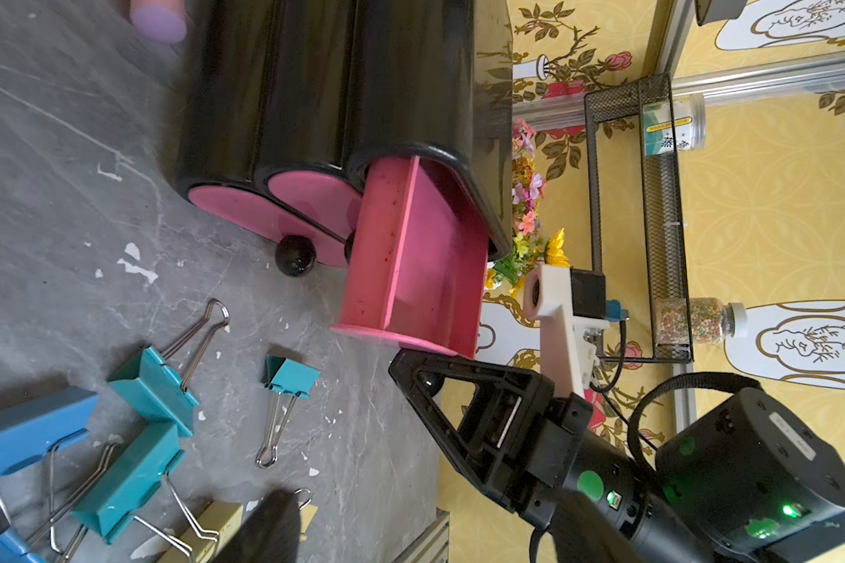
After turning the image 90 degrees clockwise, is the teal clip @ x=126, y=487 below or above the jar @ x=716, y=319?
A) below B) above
B
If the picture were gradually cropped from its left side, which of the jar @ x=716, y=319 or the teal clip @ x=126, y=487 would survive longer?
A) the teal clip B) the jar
B
